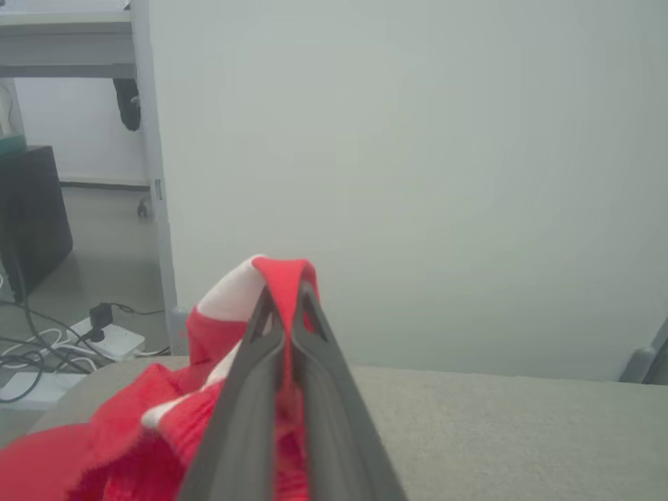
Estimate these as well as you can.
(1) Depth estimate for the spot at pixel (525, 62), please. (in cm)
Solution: The spot at pixel (525, 62) sits about 49.5 centimetres away.
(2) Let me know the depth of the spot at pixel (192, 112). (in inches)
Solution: The depth is 19.2 inches.
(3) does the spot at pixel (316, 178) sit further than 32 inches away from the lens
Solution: No.
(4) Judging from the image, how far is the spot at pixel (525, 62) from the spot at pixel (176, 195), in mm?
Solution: The distance is about 557 millimetres.
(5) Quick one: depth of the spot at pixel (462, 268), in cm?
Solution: About 61.6 centimetres from the camera.
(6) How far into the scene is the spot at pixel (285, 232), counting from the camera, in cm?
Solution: Looks like 57.4 centimetres.
